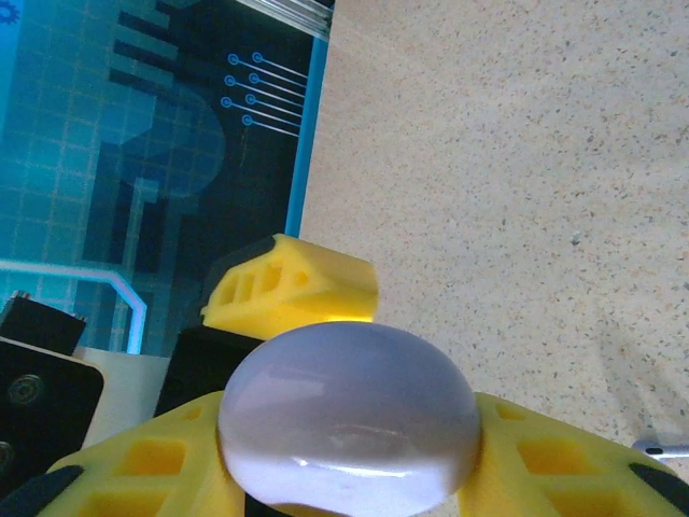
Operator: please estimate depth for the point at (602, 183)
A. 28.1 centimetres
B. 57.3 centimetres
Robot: A
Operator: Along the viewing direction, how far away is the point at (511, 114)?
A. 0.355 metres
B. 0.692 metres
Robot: A
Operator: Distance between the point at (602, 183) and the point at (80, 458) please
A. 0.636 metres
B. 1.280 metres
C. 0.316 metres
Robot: C
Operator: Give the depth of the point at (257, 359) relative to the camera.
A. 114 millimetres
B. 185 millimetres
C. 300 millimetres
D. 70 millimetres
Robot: D
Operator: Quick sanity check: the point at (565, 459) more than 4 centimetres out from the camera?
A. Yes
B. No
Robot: A
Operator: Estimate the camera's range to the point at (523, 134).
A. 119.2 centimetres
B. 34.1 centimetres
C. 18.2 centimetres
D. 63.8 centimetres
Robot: B
